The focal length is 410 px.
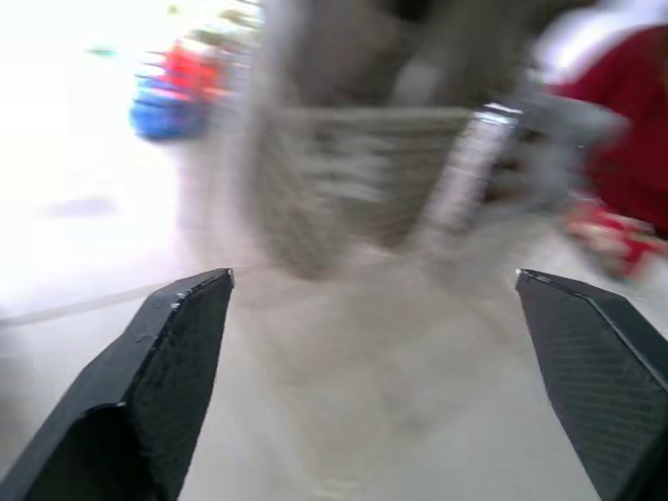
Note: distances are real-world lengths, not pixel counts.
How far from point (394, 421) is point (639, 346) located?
9.81 inches

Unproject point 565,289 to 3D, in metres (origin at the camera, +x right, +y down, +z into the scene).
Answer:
(0.047, 0.008, 0.082)

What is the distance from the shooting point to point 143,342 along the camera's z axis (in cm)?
6.4

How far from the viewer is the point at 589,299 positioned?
75mm

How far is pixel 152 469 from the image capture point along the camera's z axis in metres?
0.061

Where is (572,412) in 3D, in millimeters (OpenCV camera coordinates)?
(45, 31, 77)

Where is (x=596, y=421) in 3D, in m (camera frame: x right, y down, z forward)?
(0.045, 0.029, 0.070)

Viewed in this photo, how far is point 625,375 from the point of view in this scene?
2.50 inches

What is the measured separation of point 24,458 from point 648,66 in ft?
3.692

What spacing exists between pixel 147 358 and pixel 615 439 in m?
0.075

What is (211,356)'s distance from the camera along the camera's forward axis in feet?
0.276

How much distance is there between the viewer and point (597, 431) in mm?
70

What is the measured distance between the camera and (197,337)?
0.252 ft

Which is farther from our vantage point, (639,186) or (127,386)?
(639,186)

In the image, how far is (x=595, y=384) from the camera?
7.1cm

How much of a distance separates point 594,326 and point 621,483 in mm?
25

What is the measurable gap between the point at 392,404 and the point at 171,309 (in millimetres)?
260

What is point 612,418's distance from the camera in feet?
0.218

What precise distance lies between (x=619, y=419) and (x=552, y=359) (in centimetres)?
2.1
